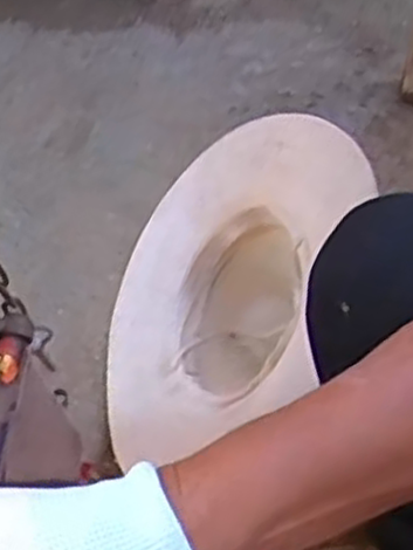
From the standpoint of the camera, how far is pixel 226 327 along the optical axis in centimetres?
84.2

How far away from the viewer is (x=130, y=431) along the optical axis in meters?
0.76

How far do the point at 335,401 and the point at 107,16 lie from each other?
84.3cm

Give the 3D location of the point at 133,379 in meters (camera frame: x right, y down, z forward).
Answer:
(-0.066, 0.095, 0.794)

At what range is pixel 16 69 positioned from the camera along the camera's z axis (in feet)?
3.27

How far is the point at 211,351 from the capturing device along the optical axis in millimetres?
815

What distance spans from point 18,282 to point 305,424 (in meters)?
0.60

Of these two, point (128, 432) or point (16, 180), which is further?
point (16, 180)

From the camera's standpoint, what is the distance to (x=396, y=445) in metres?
0.30

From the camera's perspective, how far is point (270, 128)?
2.511 feet

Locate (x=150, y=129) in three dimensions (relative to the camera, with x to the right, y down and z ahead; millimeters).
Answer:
(-60, -156, 944)

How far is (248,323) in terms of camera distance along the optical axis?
84.5 cm

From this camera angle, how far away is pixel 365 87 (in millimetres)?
940

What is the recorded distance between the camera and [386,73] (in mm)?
949

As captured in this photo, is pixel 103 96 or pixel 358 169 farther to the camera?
pixel 103 96

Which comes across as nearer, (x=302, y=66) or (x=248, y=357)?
(x=248, y=357)

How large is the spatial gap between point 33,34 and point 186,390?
0.49 meters

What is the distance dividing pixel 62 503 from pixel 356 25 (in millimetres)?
802

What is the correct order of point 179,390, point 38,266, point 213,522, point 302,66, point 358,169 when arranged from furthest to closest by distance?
point 302,66
point 38,266
point 179,390
point 358,169
point 213,522

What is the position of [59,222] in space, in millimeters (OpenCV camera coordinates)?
(-149, -52, 889)

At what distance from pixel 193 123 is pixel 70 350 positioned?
0.915ft

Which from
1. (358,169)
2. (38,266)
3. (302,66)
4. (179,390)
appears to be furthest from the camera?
(302,66)

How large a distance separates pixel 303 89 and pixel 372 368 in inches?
26.81
